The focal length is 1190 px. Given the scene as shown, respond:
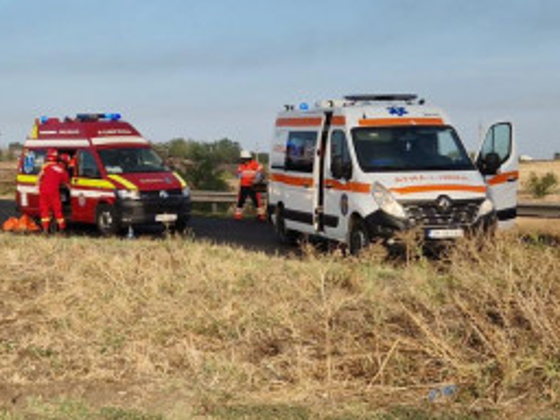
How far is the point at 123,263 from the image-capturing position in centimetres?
1500

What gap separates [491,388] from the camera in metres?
9.31

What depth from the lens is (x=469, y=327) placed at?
1021 centimetres

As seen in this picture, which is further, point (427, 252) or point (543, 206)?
point (543, 206)

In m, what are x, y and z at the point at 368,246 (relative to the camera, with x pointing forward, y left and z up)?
(17.01, -1.22, -0.51)

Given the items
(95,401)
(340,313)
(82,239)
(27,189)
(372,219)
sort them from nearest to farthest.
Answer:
(95,401)
(340,313)
(372,219)
(82,239)
(27,189)

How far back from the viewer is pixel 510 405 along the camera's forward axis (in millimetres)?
9018

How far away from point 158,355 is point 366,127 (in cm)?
827

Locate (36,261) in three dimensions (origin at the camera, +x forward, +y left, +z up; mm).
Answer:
(16651, 3456, -736)

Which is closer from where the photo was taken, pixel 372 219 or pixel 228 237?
pixel 372 219

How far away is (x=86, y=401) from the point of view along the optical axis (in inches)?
358

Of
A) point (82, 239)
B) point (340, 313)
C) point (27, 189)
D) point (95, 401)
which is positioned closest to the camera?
point (95, 401)

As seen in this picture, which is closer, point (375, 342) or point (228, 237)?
point (375, 342)

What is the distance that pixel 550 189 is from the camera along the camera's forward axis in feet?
152

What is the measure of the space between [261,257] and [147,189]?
6.64 m

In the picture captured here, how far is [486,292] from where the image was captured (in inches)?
412

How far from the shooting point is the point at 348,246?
1771cm

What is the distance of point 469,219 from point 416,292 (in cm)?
557

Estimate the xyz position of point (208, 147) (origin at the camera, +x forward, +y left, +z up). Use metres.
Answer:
(56.74, 3.39, 2.97)

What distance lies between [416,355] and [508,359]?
758 millimetres

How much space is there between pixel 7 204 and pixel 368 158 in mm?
22624

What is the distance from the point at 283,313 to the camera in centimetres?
1112

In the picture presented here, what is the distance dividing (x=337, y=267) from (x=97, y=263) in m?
3.28
